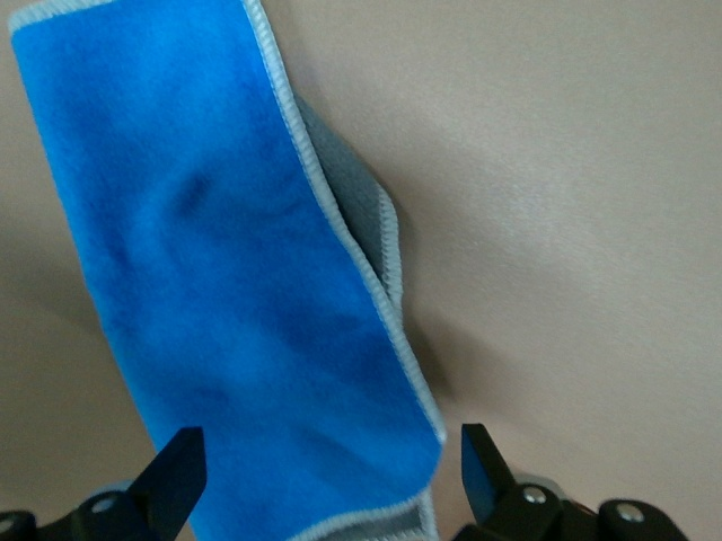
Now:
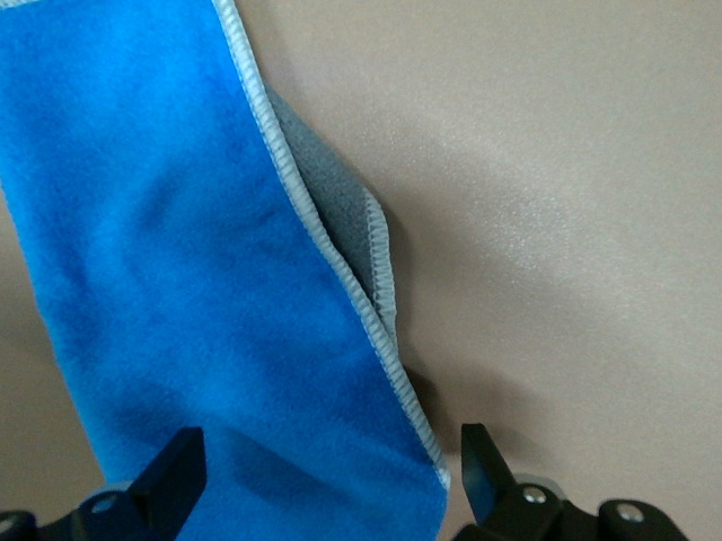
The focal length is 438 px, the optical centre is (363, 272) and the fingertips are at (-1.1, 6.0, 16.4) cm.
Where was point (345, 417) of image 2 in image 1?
[356, 380]
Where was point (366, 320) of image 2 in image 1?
[376, 298]
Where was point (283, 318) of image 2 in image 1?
[303, 295]
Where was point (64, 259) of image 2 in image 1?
[110, 241]
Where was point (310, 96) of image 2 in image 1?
[330, 100]
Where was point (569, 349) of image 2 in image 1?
[546, 323]
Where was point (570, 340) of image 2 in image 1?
[547, 316]
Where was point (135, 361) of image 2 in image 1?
[174, 330]
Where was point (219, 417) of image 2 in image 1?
[247, 379]
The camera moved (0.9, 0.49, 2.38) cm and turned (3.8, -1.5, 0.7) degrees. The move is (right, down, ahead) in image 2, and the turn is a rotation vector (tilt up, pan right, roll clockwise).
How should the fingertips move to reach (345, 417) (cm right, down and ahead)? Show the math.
In image 1: (356, 380)
Lens distortion: small
Without the rotation = (356, 380) rotated by (-3.8, 1.5, -0.7) degrees = (369, 411)
Parallax in x = 369 − 345 = 24 px
Pixels from centre = 369 − 363 = 6 px
Depth = (focal length × move right − pixels from centre × move ahead) ÷ parallax = (438 × 0.9 − 6 × 2.38) ÷ 24 = (394.2 − 14.28) ÷ 24 = 379.92 ÷ 24 = 15.8 cm
Right of the camera = (x − centre x) × depth ÷ focal length = (345 − 363) × 15.8 ÷ 438 = -0.6 cm
Down from the camera = (y − centre y) × depth ÷ focal length = (417 − 272) × 15.8 ÷ 438 = 5.2 cm
From the fingertips = (right, down, depth) − fingertips = (-0.6, 5.2, 15.8) − (-1.1, 6.0, 16.4) = (0.5, -0.8, -0.6) cm
If I closed now, would that point be between the fingertips? yes
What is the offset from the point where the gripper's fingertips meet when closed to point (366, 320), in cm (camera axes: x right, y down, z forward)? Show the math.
In image 1: (376, 298)
Lens distortion: small
Without the rotation = (376, 298) rotated by (-3.8, 1.5, -0.7) degrees = (388, 327)
Parallax in x = 388 − 366 = 22 px
Pixels from centre = 388 − 363 = 25 px
Depth = (focal length × move right − pixels from centre × move ahead) ÷ parallax = (438 × 0.9 − 25 × 2.38) ÷ 22 = (394.2 − 59.5) ÷ 22 = 334.7 ÷ 22 = 15.2 cm
Right of the camera = (x − centre x) × depth ÷ focal length = (366 − 363) × 15.2 ÷ 438 = 0.1 cm
Down from the camera = (y − centre y) × depth ÷ focal length = (320 − 272) × 15.2 ÷ 438 = 1.7 cm
From the fingertips = (right, down, depth) − fingertips = (0.1, 1.7, 15.2) − (-1.1, 6.0, 16.4) = (1.2, -4.3, -1.2) cm
If I closed now, would that point be between the fingertips? no
